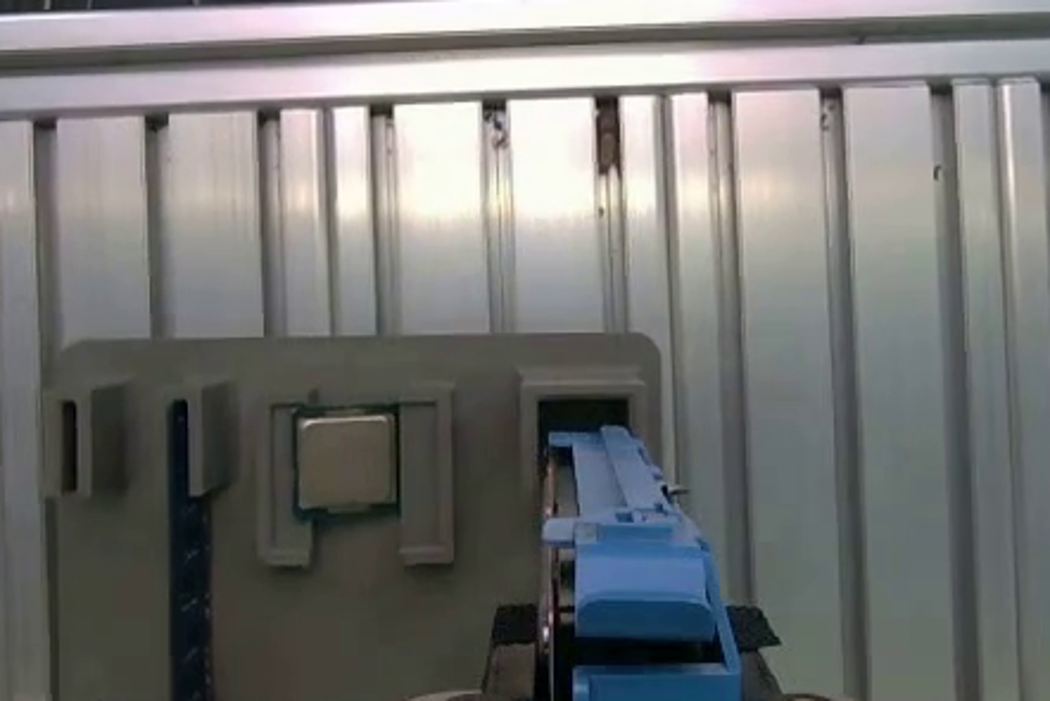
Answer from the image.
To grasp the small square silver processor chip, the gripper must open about 3.3 cm.
